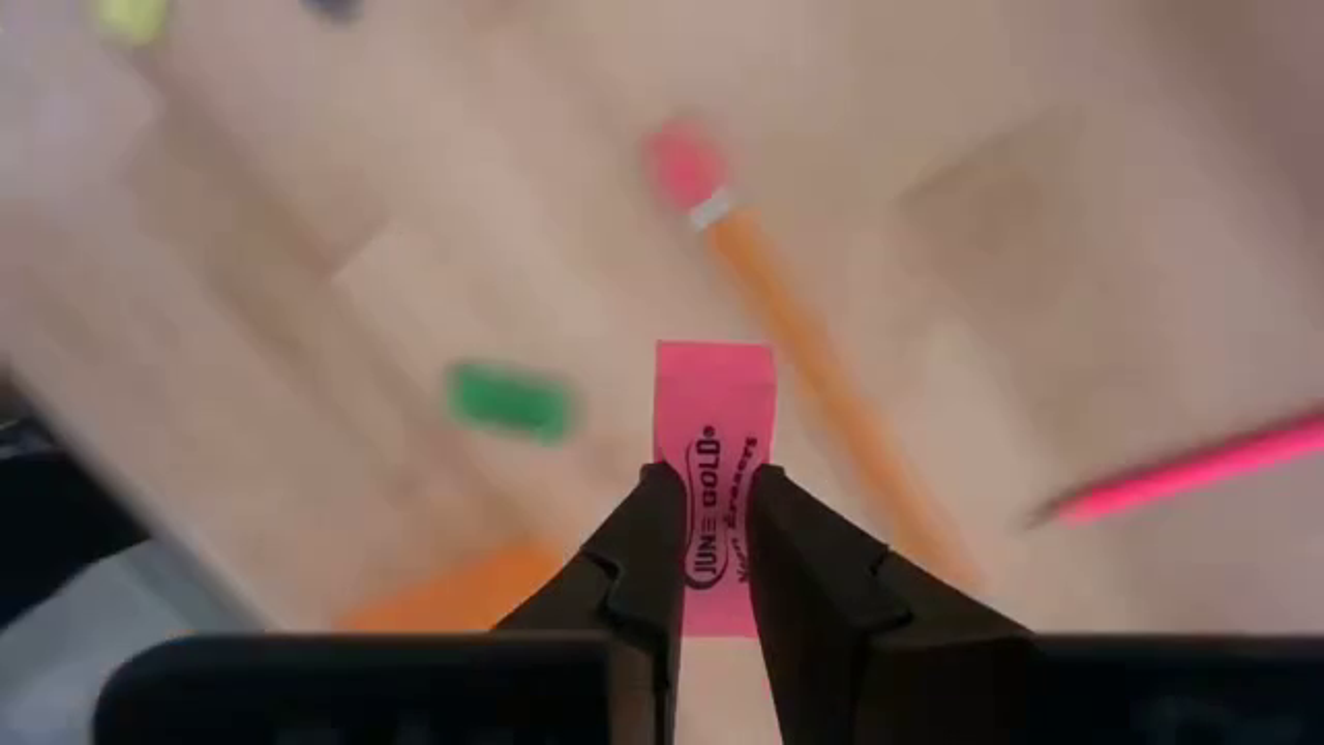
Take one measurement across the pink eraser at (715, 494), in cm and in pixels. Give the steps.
Physical size: about 4.6 cm
Edges: (715, 342), (715, 636)
Size in the image = 636 - 342 = 294 px
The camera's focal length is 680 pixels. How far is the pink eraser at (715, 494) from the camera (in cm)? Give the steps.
Distance from the camera = focal length * physical size / size in the image = 680 * 4.6 / 294 = 10.6 cm
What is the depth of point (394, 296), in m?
0.237
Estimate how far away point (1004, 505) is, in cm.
21.3
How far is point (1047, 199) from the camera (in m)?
0.174
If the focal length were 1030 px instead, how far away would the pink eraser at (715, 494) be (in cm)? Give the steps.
Distance from the camera = focal length * physical size / size in the image = 1030 * 4.6 / 294 = 16.1 cm
